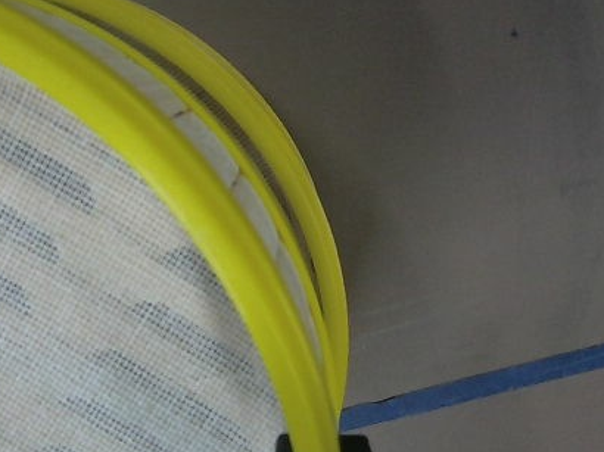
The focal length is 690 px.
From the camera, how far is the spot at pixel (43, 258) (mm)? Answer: ~148 millimeters
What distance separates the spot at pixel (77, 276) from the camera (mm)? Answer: ~149 millimeters
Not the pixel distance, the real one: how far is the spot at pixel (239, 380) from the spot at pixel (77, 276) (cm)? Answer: ~4.3 centimeters
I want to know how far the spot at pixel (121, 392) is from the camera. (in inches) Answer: ~6.1 inches
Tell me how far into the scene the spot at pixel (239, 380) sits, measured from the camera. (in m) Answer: ~0.151 meters
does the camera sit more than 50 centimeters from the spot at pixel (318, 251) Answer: no
